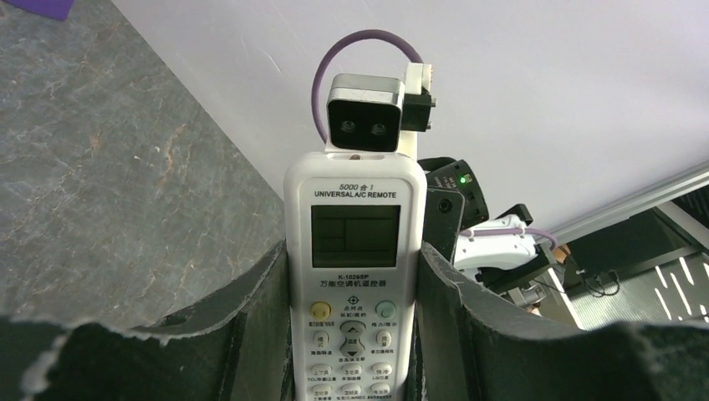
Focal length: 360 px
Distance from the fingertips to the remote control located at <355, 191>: 1.2 inches.
